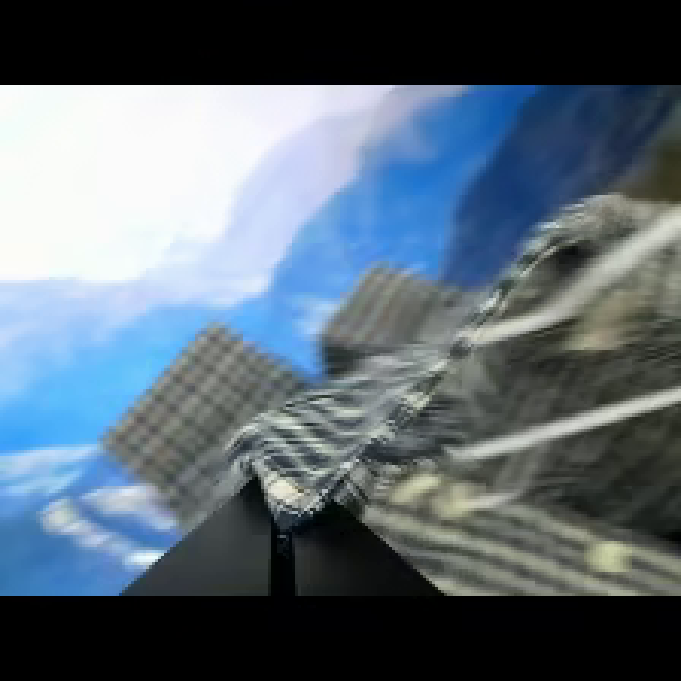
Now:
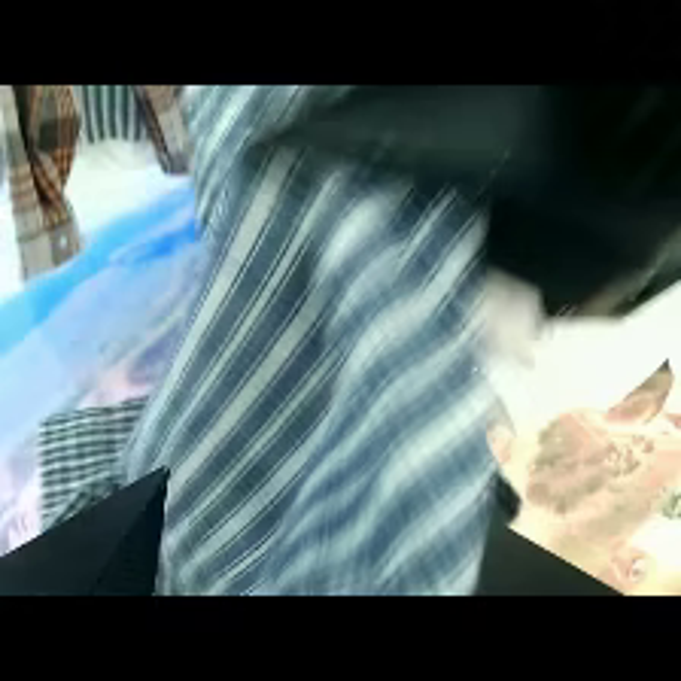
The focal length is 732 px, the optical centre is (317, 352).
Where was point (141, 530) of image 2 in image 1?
on the gripper
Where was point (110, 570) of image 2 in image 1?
on the gripper
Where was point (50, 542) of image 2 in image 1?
on the gripper
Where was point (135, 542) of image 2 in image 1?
on the gripper
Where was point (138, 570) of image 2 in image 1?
on the gripper
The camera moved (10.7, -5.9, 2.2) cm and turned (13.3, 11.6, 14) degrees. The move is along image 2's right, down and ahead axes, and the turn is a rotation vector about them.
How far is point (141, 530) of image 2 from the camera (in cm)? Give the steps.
In image 1: it moves with the camera, so can't triangulate
Estimated depth ≈ 13.2 cm
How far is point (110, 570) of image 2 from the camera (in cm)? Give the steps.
In image 1: it moves with the camera, so can't triangulate
Estimated depth ≈ 11.3 cm
